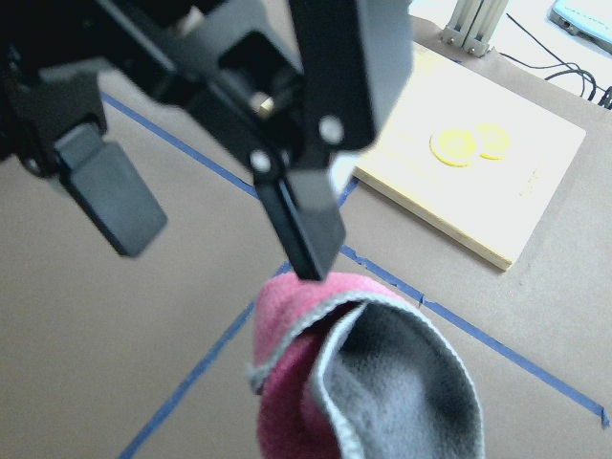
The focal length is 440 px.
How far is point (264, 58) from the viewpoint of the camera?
124 millimetres

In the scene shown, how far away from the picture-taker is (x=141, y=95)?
1.750ft

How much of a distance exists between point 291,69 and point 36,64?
0.224 ft

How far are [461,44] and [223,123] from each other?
2.002 feet

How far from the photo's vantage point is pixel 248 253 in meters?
0.435

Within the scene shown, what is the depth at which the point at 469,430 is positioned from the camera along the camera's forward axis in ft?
0.548

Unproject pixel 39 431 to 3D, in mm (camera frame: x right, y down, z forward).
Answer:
(-206, 157, 339)

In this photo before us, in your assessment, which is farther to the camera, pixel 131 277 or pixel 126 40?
pixel 131 277

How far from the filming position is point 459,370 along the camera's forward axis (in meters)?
0.171

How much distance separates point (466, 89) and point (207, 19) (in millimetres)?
525

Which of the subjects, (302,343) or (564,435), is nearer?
(302,343)

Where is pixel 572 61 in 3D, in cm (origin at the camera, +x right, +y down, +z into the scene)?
(47.7, -29.9, 79.2)

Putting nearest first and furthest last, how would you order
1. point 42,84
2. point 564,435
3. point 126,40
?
point 126,40 → point 42,84 → point 564,435

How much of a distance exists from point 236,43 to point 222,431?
1.041 feet

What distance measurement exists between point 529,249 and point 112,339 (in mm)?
417

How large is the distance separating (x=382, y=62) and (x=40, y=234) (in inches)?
17.10

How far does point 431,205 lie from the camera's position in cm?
46.7

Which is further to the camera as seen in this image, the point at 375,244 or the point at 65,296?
the point at 375,244

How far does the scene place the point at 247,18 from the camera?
124 mm

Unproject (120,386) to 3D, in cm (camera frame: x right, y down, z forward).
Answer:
(-15.2, 13.0, 36.2)

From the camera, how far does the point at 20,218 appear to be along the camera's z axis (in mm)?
433

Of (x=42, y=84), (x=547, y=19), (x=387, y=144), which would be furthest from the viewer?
(x=547, y=19)

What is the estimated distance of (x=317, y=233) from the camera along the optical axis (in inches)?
5.46
